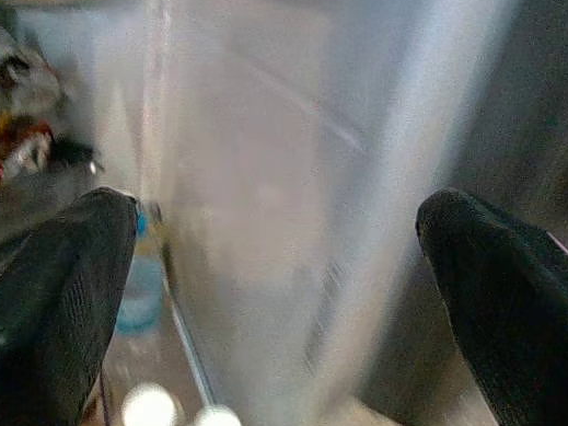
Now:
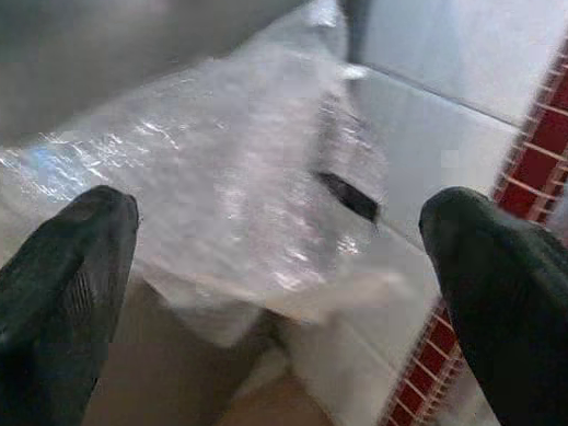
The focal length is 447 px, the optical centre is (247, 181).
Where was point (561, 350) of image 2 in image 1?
on the gripper
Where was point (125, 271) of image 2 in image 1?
on the gripper
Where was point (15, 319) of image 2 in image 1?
on the gripper
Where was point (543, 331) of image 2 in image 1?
on the gripper
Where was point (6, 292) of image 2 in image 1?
on the gripper
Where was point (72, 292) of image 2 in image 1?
on the gripper
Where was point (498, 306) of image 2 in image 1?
on the gripper
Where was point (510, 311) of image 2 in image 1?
on the gripper
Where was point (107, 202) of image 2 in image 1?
on the gripper
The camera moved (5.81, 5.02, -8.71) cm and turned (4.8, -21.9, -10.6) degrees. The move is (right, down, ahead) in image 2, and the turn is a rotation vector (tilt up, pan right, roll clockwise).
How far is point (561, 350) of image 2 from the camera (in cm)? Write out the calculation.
Match in image 1: it moves with the camera, so can't triangulate
Depth ≈ 6.2 cm
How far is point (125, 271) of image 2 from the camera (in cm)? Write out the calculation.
Match in image 1: it moves with the camera, so can't triangulate
Depth ≈ 9.6 cm
